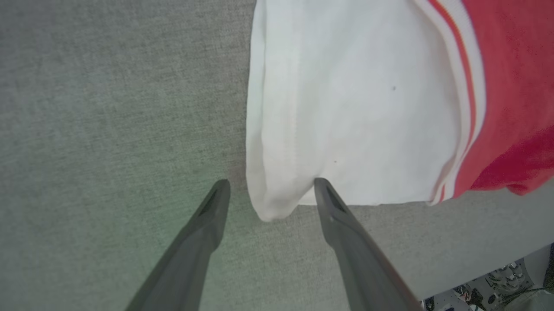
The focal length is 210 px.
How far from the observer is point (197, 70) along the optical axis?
101 mm

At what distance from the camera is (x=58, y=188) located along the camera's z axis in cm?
10.3

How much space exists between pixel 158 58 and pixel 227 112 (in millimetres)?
40

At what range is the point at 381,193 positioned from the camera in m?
0.131

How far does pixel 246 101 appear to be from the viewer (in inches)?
4.21

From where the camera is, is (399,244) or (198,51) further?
(399,244)

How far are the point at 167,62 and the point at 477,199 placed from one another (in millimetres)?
218

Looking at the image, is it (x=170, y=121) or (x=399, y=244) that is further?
(x=399, y=244)

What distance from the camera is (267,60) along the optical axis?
101mm

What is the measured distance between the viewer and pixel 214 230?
0.253 ft

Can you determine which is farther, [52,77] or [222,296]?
[222,296]

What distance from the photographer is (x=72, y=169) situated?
0.334 ft

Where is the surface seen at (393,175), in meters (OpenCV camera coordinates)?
(0.071, 0.015, 0.127)

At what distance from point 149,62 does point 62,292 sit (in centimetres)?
14.4

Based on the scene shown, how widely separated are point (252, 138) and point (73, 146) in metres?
0.088

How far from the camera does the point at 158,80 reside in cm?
10.0

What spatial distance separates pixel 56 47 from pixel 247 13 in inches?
3.58

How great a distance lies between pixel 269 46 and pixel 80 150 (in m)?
0.106

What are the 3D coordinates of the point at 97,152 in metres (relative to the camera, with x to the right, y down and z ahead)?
(-0.089, 0.001, 0.102)

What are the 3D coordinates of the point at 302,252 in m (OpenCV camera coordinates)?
(0.016, 0.065, 0.133)

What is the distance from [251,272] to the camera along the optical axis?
0.429 feet
